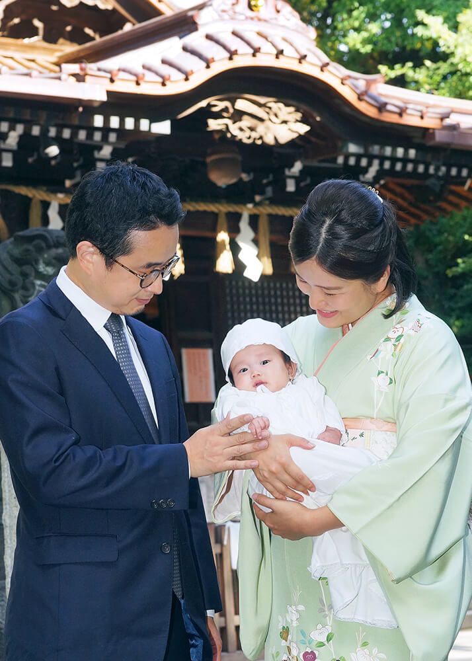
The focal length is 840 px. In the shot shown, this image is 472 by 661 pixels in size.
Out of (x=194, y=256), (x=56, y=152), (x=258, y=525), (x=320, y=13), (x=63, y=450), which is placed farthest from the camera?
(x=320, y=13)

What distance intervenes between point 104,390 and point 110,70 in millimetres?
4404

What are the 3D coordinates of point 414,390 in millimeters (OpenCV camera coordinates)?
(540, 181, 2525)

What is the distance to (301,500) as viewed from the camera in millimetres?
2613

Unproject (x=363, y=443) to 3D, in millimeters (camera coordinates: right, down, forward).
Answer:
(403, 359, 2648)

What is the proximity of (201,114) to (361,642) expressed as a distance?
18.7 feet

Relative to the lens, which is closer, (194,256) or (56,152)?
(56,152)

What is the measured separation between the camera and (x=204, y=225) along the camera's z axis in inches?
340

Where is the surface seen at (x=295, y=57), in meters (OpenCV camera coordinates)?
(0.49, -2.25, 6.89)

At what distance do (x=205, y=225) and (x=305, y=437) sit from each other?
6245mm

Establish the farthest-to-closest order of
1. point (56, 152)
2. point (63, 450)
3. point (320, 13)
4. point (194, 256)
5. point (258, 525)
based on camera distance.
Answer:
point (320, 13) > point (194, 256) > point (56, 152) > point (258, 525) > point (63, 450)

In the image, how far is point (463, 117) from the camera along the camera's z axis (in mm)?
8227

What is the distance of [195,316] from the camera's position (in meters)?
8.84

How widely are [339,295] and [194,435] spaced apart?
68 centimetres

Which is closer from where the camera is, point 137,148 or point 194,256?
point 137,148

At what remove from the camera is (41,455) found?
7.68ft

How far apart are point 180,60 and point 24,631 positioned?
527cm

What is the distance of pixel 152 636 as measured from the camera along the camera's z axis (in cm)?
248

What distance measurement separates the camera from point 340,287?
2732 millimetres

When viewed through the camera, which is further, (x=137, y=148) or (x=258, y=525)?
(x=137, y=148)

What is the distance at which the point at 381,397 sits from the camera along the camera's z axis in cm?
265

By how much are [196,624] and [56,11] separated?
7.44 m

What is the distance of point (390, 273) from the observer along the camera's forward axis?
284 centimetres
